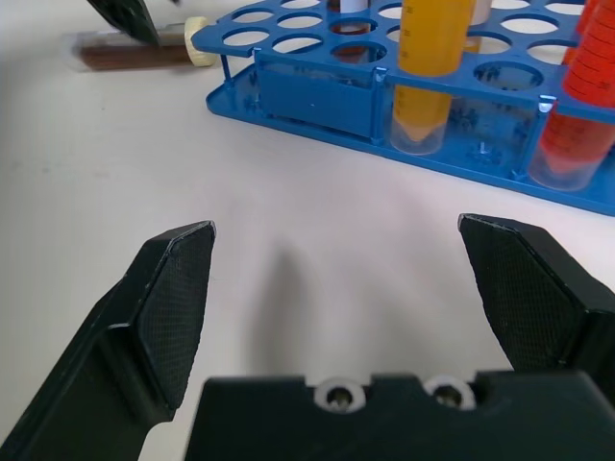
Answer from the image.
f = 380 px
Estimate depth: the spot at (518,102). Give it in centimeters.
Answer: 15.1 centimeters
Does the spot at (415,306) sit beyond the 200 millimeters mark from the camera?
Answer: Nope
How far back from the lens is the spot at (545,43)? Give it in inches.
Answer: 7.5 inches
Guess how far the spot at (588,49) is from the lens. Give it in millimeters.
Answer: 139 millimeters
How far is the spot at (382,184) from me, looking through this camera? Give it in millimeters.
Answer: 189 millimeters
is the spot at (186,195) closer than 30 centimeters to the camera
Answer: Yep
